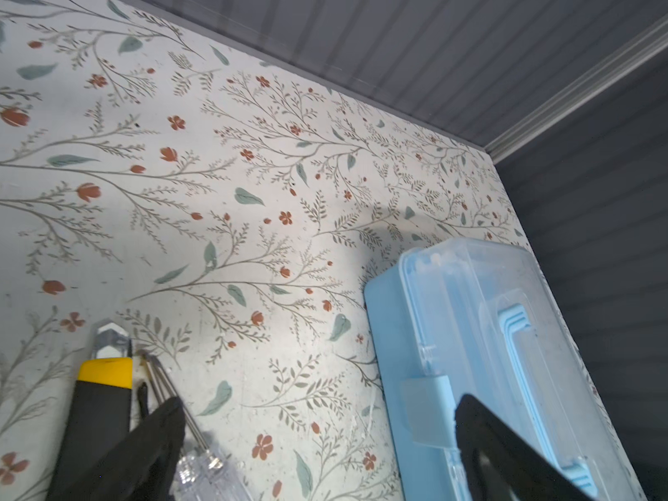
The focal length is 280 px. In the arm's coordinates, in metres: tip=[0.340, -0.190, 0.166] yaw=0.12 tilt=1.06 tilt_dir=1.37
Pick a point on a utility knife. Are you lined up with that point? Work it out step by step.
Utility knife: pixel (101, 402)
Going straight down, the gripper lands at: (215, 417)
Gap right in the image ~ -0.073 m
Gap up in the image ~ 0.008 m
Image right, in the arm's axes = (cos(yaw), sin(yaw)) = (cos(0.12), sin(0.12)) = (0.993, 0.120)
Image up, in the arm's axes = (-sin(yaw), cos(yaw)) = (-0.120, 0.993)
Move = gap right * image right + gap up * image up = -0.073 * (0.993, 0.120) + 0.008 * (-0.120, 0.993) = (-0.073, -0.001) m
Goal = tip + move = (0.340, -0.190) + (-0.073, -0.001) = (0.267, -0.191) m
Length of the move = sqrt((-0.073)**2 + (-0.001)**2) = 0.073 m
Lined up (within 0.02 m)? 0.073 >= 0.02, so no
